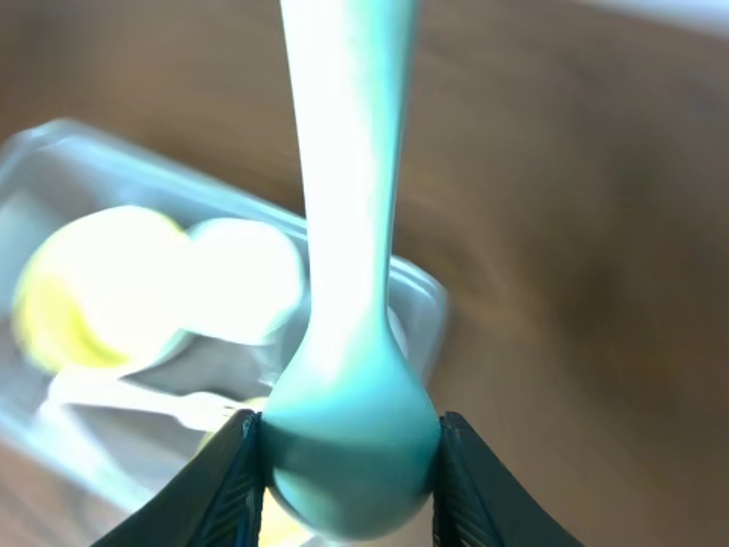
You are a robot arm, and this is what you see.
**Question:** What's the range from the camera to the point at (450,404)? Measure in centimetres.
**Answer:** around 36.3 cm

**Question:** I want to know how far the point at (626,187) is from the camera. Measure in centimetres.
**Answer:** around 41.4 cm

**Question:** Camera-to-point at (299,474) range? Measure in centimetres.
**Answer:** around 8.3 cm

